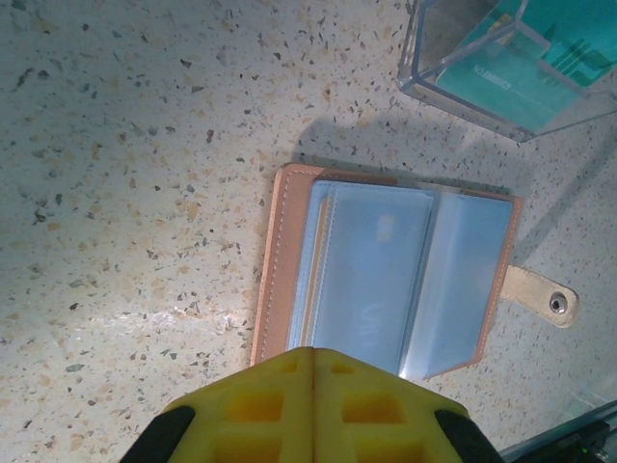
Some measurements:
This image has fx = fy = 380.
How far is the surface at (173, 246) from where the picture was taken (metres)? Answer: 0.121 m
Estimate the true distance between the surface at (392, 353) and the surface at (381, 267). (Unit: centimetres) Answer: 4.6 cm
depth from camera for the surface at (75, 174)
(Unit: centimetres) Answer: 10.2 cm
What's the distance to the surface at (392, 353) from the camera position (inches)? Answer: 6.9 in
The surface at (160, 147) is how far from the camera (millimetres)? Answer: 112 mm
